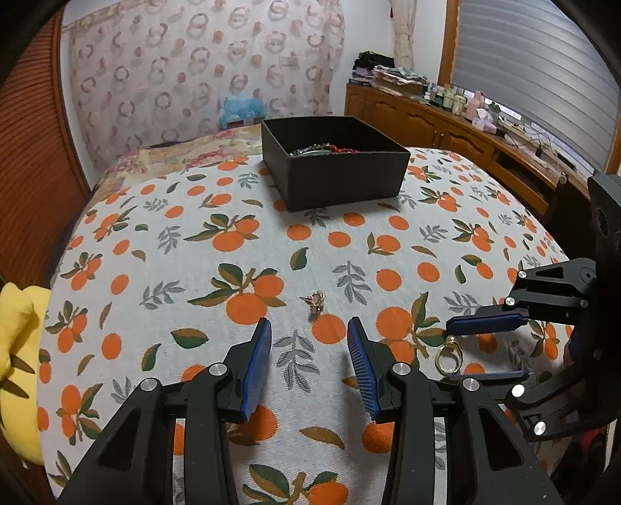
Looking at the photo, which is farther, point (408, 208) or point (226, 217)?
point (408, 208)

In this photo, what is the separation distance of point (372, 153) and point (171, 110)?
1.995 metres

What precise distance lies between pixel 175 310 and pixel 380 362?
0.135 meters

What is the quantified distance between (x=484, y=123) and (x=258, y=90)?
170.5 cm

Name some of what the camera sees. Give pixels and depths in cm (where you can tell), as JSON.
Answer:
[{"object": "black box", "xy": [341, 183], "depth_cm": 21.1}, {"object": "cloth", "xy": [194, 248], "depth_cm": 18.4}, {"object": "wooden cabinet", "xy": [466, 135], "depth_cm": 101.5}, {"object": "yellow cushion", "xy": [15, 349]}]

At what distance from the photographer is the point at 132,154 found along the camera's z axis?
938 mm

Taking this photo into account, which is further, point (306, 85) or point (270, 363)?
point (306, 85)

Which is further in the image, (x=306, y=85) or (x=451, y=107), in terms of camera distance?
(x=306, y=85)

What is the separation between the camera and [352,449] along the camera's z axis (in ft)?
0.319

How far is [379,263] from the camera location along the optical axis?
0.603 ft

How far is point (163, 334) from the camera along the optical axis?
0.435 feet

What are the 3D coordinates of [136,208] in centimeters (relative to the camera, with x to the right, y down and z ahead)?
(-20.5, -6.6, 22.2)

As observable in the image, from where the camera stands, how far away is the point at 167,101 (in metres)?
1.296

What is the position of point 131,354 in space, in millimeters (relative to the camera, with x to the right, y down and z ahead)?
(-120, 61, 119)

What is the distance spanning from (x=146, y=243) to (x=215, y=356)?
5.28 inches

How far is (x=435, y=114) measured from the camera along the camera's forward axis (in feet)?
3.766

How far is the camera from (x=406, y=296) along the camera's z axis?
0.539ft

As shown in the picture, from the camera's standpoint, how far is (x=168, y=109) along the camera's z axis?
134.5cm
